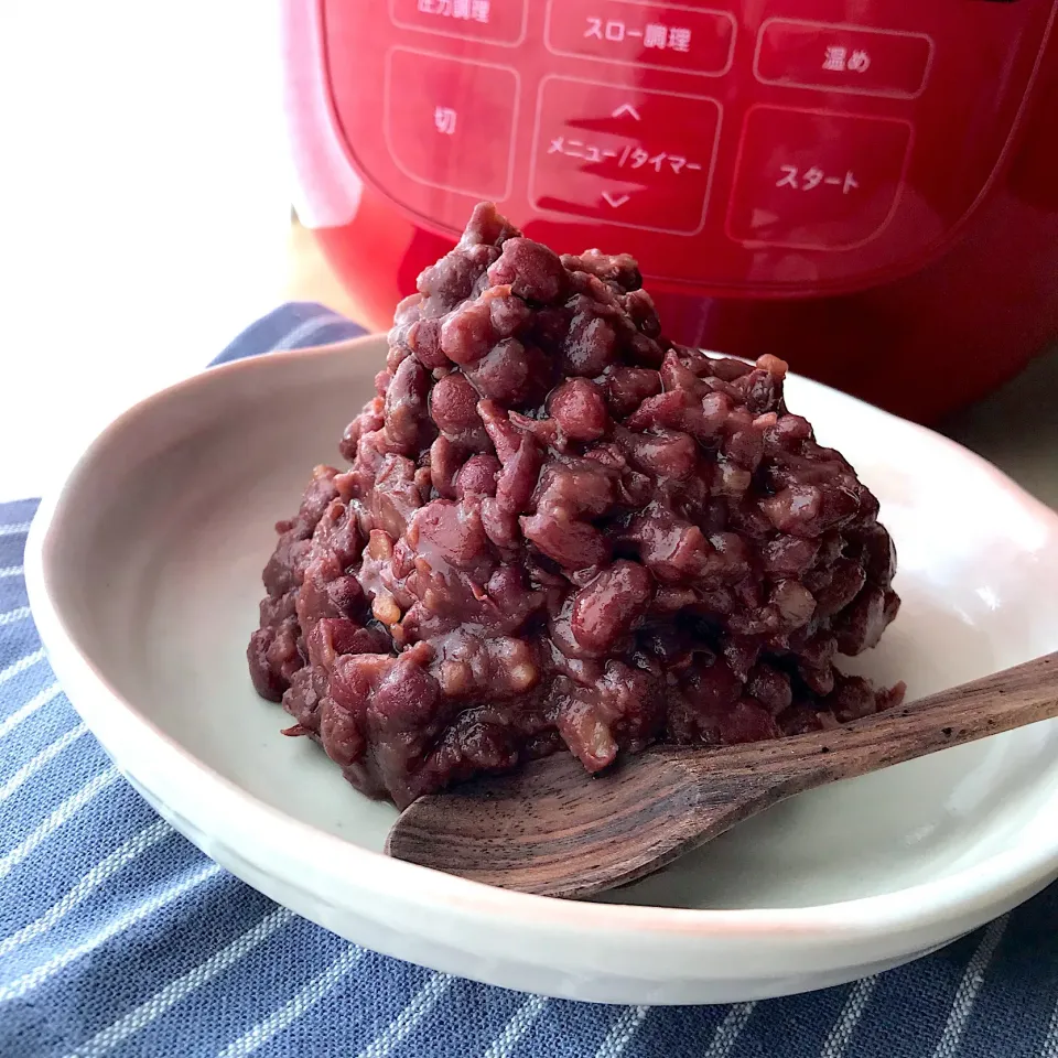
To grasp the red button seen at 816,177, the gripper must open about 33 millimeters.
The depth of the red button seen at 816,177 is 301 millimeters.
